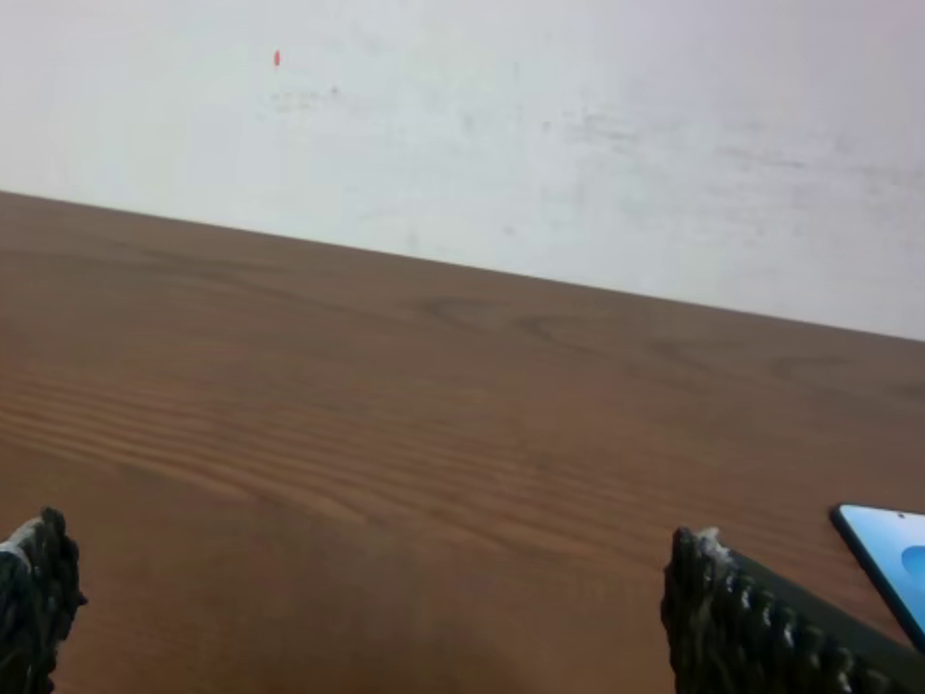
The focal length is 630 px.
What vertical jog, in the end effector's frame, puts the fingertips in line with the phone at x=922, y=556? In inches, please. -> Down by 7 inches
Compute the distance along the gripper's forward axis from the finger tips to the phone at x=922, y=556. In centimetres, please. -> 18 centimetres
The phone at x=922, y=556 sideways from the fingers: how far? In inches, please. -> Right by 11 inches
